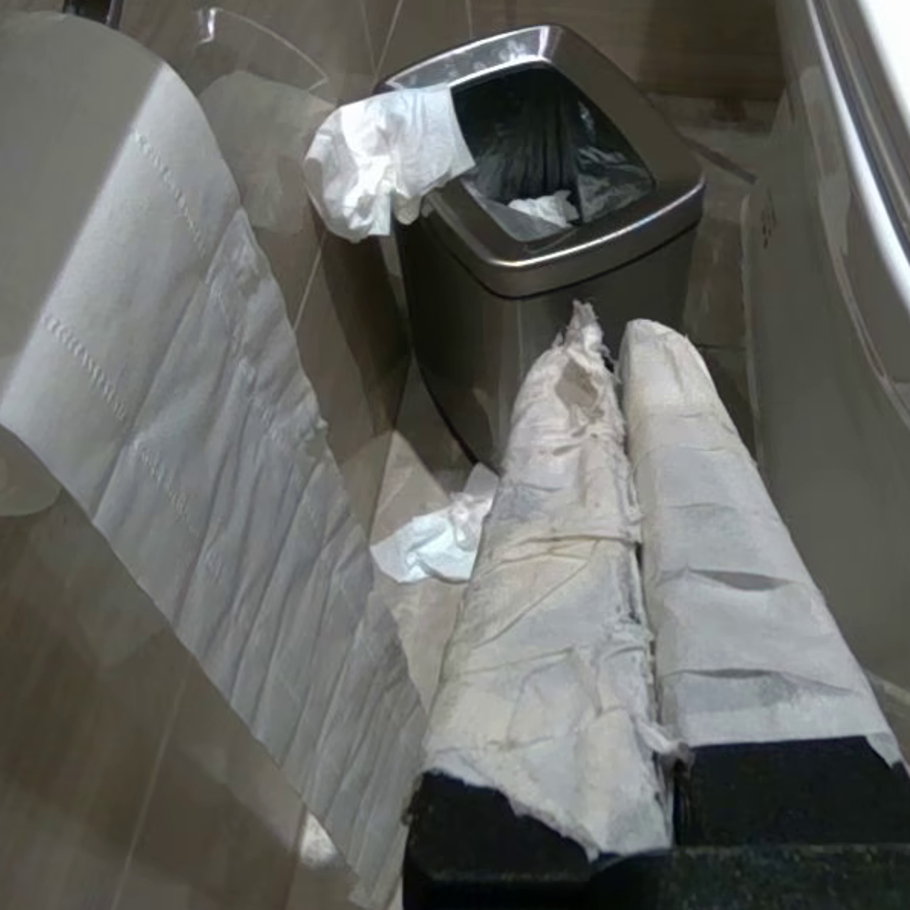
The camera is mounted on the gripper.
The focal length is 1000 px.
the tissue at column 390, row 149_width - 10.8 cm
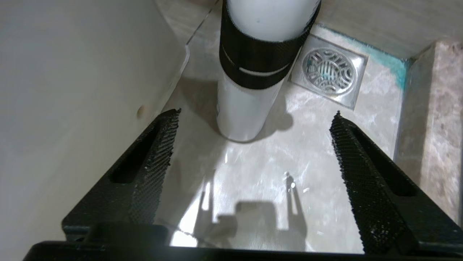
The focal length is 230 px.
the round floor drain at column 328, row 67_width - 8.5 cm
